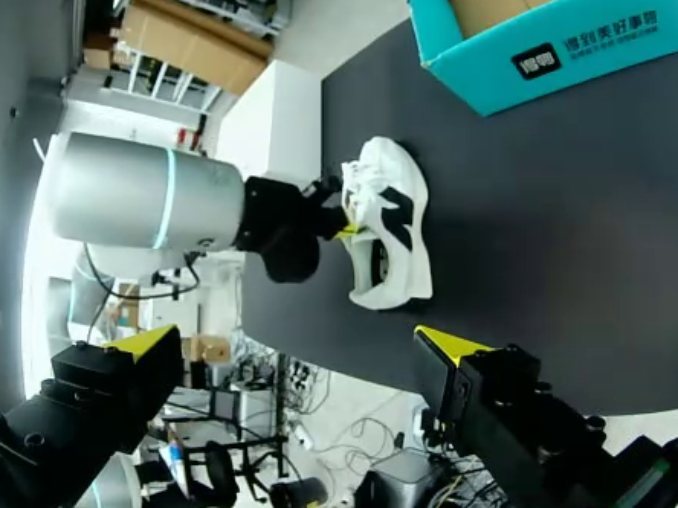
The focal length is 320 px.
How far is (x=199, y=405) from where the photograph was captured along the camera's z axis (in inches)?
79.49

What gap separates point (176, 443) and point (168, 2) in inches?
154.04

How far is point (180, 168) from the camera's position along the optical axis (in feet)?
0.83

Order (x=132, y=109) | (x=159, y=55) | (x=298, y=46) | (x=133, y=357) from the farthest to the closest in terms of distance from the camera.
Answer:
(x=132, y=109), (x=159, y=55), (x=298, y=46), (x=133, y=357)

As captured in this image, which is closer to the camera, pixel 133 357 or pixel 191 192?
pixel 133 357

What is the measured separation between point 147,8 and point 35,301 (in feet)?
13.30

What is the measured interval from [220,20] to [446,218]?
360.4cm

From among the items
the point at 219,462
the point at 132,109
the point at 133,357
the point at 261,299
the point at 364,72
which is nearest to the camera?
the point at 133,357

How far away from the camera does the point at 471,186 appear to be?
1.437 ft

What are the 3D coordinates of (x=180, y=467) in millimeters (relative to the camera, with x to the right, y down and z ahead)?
(-897, 1356, 1494)

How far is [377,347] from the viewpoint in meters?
0.55

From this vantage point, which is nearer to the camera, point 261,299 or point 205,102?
point 261,299

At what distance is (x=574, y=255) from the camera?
0.32 metres

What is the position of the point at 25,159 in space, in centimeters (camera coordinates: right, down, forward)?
(-441.3, -121.1, 280.1)

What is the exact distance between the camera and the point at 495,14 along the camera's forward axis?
37.3 centimetres

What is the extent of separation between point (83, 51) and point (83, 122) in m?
1.17

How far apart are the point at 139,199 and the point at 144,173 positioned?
0.074 feet

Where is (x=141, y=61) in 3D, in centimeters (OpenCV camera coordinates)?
(-280.3, -274.0, 340.4)

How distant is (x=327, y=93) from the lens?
2.421 ft

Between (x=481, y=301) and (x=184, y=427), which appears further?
(x=184, y=427)

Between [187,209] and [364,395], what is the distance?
153.9cm

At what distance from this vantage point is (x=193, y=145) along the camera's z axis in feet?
15.40

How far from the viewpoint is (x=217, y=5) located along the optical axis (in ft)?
8.08
